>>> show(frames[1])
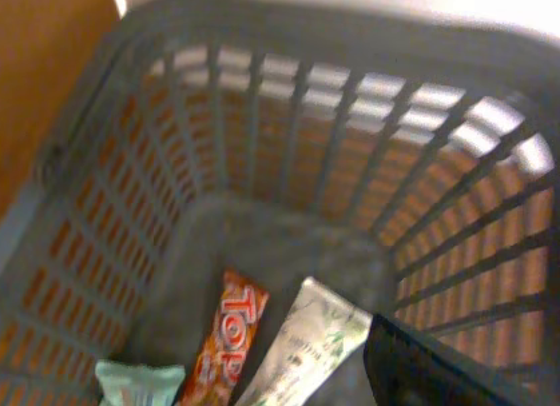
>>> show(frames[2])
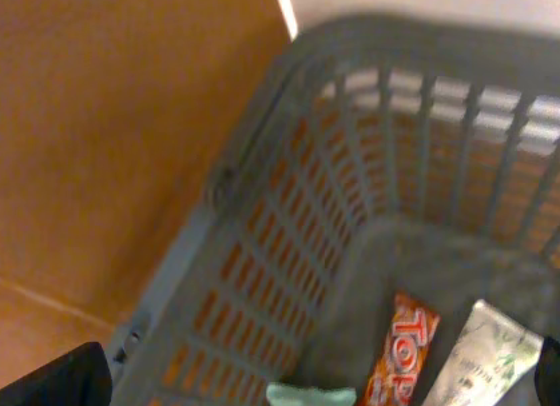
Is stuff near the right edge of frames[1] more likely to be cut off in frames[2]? yes
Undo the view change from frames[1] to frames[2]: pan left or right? right
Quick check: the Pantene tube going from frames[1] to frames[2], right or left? right
